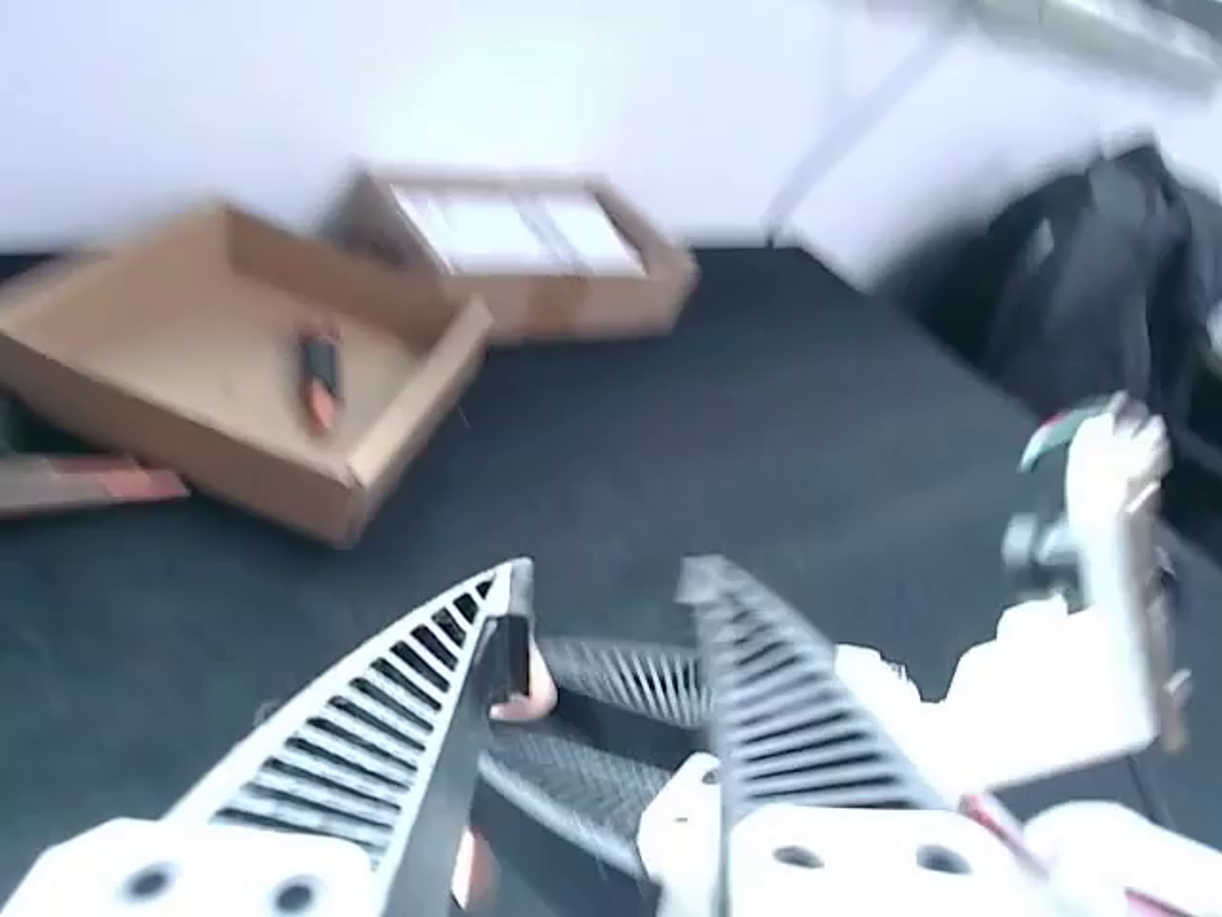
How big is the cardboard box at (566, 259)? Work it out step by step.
True span ≈ 22.4 cm
Edge pixels: (368, 252), (694, 265)
Apparent span = sqrt((694 - 368)^2 + (265 - 252)^2) = 326 px
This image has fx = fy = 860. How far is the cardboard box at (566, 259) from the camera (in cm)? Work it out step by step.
Distance from the camera = focal length * true span / apparent span = 860 * 22.4 / 326 = 59.1 cm
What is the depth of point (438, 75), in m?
0.535
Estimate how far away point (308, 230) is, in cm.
54.8
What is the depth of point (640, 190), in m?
0.711
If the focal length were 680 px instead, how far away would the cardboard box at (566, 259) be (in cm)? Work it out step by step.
Distance from the camera = focal length * true span / apparent span = 680 * 22.4 / 326 = 46.7 cm
